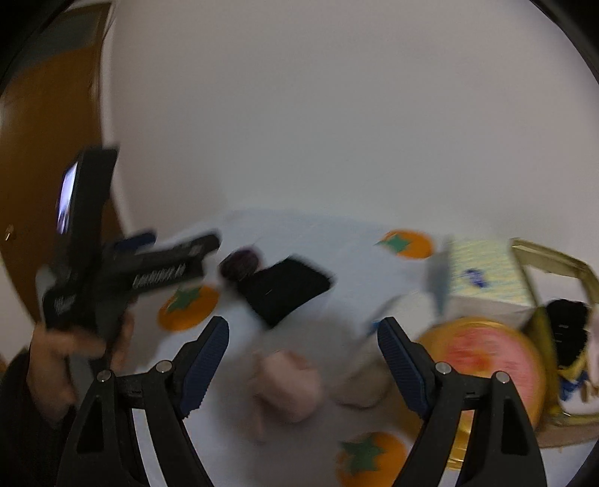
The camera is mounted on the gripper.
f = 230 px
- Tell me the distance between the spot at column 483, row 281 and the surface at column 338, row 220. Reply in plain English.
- They're about 30 centimeters apart.
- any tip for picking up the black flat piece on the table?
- It looks thin and soft, so pinch it by an edge or corner and lift slowly.
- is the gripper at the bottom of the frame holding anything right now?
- No, its jaws are open and nothing is gripped between them.
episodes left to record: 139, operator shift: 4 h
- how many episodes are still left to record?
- There are 139 episodes left to record.
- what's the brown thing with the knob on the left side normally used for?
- Getting in and out of a room
